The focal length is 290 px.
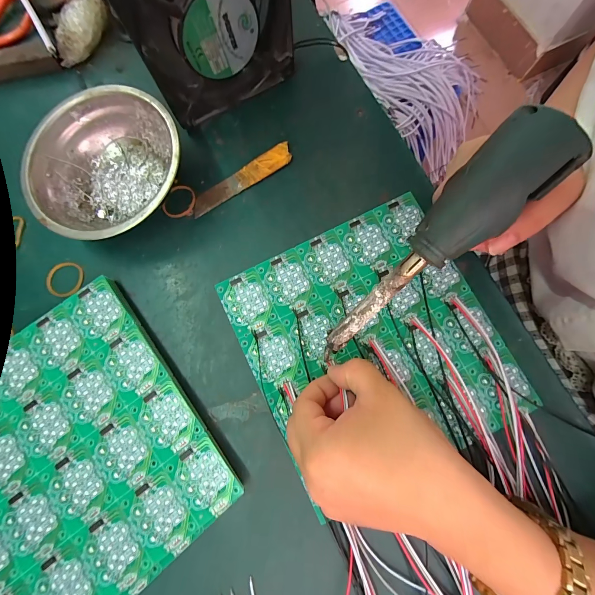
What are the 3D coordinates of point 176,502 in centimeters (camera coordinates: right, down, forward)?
(-8.5, 14.4, 20.1)

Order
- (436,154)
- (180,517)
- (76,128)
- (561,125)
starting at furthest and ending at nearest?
1. (436,154)
2. (76,128)
3. (180,517)
4. (561,125)

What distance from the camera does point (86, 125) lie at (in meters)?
0.247

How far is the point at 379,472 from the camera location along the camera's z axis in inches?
5.72

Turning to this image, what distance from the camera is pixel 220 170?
0.857 ft

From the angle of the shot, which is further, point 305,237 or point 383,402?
point 305,237

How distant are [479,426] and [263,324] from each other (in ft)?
0.600

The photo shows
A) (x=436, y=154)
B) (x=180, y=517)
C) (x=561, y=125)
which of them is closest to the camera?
(x=561, y=125)

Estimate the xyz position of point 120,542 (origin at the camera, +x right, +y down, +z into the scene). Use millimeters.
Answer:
(-123, 170, 198)

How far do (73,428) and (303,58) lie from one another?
371 millimetres

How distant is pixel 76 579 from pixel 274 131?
37.7 centimetres

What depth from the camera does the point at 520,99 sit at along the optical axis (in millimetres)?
1183

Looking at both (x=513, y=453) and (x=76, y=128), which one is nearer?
(x=513, y=453)

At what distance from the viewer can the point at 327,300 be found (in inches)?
9.35

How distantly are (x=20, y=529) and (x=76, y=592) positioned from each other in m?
0.059

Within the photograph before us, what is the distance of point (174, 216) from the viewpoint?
0.254 metres

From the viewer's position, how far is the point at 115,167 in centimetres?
26.3

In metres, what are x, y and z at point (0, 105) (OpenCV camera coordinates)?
(-0.299, -0.193, 0.287)

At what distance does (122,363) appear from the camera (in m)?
0.220

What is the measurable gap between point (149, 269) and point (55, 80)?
0.225 m

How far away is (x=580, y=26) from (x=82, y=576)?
1.778 m

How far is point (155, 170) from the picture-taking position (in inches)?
10.20

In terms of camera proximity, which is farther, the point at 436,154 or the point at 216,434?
the point at 436,154
